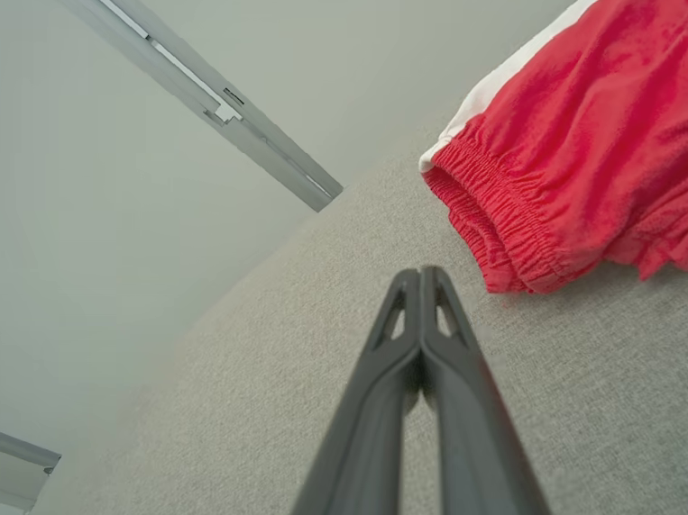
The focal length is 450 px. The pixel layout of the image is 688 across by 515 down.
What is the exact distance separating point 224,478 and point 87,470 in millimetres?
323

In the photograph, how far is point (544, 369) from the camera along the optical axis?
184 mm

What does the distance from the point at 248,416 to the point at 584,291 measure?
9.73 inches

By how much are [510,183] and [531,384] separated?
92 mm

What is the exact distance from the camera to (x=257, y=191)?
2.760 feet

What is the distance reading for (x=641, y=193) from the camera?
5.87 inches

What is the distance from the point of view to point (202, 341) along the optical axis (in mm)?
502

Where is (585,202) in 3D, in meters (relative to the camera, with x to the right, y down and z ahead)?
(0.093, -0.021, 0.160)

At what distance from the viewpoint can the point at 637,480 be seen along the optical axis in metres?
0.141

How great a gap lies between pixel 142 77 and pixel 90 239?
0.328 meters

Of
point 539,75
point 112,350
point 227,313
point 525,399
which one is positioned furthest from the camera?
point 112,350

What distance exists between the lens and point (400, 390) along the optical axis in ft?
0.241

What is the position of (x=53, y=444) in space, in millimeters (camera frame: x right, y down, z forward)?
(-728, 472, 1203)

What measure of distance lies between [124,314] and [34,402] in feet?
1.196

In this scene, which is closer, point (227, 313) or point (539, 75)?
point (539, 75)

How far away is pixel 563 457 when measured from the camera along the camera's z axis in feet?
0.532

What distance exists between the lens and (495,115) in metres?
0.211

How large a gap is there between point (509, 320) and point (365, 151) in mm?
644

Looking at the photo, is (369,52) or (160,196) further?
(160,196)

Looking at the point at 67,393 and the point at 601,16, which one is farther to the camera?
the point at 67,393

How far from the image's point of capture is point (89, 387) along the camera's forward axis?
1.098 meters

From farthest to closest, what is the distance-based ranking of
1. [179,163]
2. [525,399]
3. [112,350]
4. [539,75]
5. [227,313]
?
[112,350], [179,163], [227,313], [539,75], [525,399]

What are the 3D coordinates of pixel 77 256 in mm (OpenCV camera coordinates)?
(-499, -3, 897)
